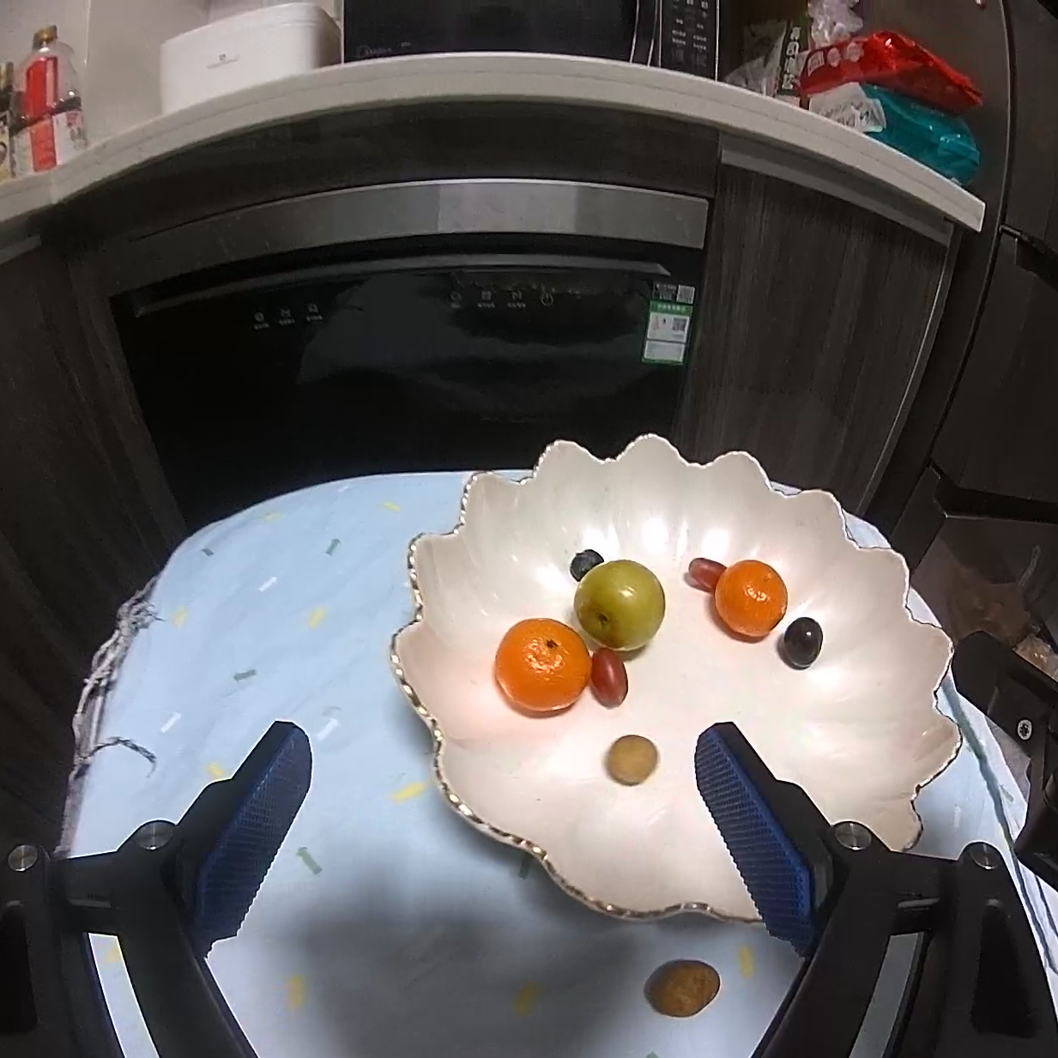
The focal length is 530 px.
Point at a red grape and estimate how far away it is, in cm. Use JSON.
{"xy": [610, 678], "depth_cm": 25.5}
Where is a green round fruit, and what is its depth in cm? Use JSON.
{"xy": [619, 603], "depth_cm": 24.6}
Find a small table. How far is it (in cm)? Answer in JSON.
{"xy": [304, 618], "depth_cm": 30.4}
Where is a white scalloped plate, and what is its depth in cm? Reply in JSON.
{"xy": [810, 729], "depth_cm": 24.2}
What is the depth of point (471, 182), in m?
0.346
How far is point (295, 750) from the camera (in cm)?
9.9
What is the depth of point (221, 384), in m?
0.464
